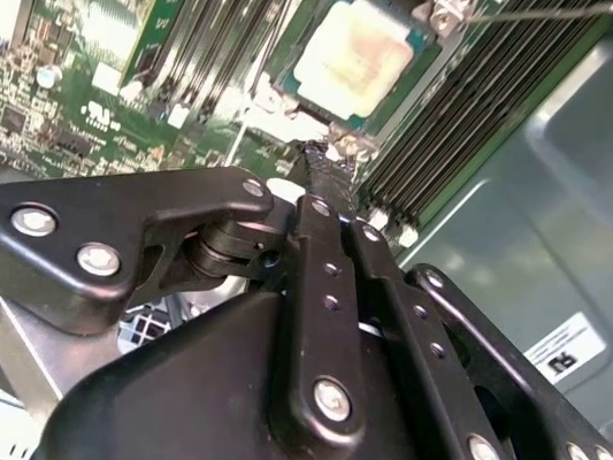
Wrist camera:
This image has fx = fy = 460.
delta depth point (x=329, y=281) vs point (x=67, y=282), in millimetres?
Point (x=329, y=281) sits deeper in the scene than point (x=67, y=282), by 28 millimetres.
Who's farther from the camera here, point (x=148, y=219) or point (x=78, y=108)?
Between point (x=148, y=219) and point (x=78, y=108), the more distant from the lens is point (x=78, y=108).
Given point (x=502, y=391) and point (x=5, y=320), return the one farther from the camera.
Of point (x=502, y=391) and point (x=5, y=320), the one sitting further away is point (x=502, y=391).
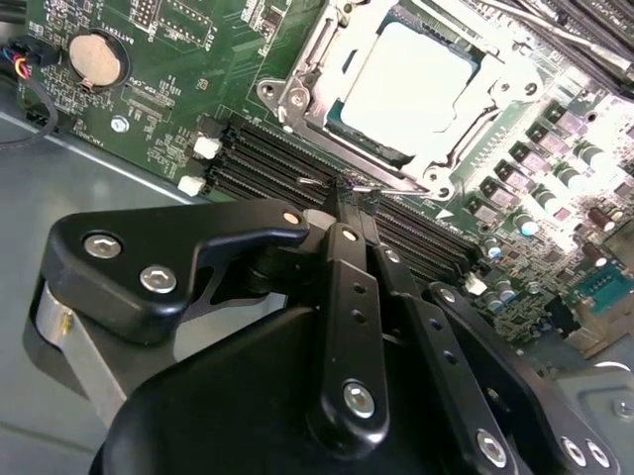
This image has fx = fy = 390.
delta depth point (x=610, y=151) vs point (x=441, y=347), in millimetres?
Point (x=610, y=151) sits deeper in the scene than point (x=441, y=347), by 91 millimetres.
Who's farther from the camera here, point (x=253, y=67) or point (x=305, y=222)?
Between point (x=253, y=67) and point (x=305, y=222), the more distant from the lens is point (x=253, y=67).
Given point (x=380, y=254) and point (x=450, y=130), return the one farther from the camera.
Of point (x=380, y=254) and point (x=450, y=130), the one sitting further away is point (x=450, y=130).
